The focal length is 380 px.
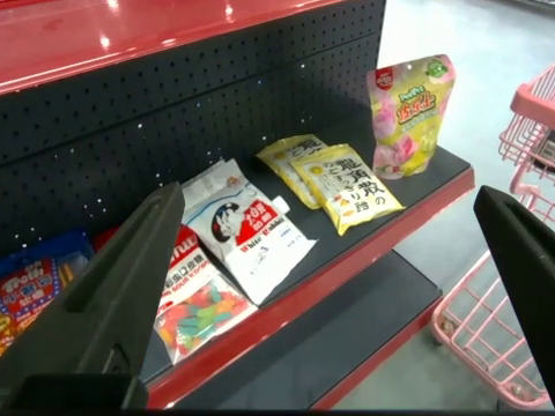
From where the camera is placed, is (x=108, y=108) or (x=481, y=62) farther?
(x=481, y=62)

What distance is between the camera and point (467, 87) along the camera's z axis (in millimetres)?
1980

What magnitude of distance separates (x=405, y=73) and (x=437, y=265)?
679 mm

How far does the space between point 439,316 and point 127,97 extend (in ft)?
2.749

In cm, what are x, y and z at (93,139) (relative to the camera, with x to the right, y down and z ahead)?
(-26.6, -9.9, 56.5)

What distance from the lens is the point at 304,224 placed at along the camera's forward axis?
0.625 metres

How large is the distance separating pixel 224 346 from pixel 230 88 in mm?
416

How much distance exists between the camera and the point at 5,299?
1.709ft

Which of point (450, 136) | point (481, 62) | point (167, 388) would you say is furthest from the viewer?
point (481, 62)

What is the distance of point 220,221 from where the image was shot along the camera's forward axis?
0.579 m

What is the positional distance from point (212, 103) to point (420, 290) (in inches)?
27.53

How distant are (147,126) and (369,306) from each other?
26.39 inches

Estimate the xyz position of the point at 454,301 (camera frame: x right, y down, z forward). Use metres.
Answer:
(0.504, 0.266, 1.025)

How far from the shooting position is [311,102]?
30.50 inches

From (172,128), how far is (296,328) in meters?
0.554

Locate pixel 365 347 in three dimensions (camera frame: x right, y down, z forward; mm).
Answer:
(212, 334, 877)

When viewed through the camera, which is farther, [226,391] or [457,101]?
[457,101]

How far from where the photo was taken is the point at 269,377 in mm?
841

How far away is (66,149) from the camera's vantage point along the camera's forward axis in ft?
1.811

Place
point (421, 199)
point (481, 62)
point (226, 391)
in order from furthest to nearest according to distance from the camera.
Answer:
point (481, 62)
point (226, 391)
point (421, 199)

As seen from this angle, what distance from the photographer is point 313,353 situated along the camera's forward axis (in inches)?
34.31

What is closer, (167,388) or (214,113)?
(167,388)

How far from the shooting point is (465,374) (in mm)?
918
